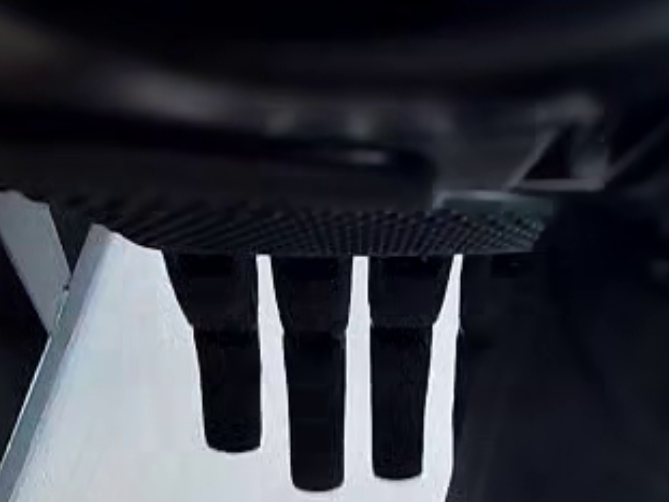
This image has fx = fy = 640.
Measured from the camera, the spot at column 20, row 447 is 18.5 centimetres away.
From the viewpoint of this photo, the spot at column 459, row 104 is 5.1 centimetres away.
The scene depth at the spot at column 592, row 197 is 5.5 centimetres.
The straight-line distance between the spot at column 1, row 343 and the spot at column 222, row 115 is 12.3 centimetres.
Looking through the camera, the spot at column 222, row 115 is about 5.3 centimetres away.
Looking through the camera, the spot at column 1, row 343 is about 15.0 centimetres away.
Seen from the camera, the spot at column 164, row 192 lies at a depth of 6.1 centimetres.
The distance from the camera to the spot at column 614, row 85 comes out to 4.9 centimetres.
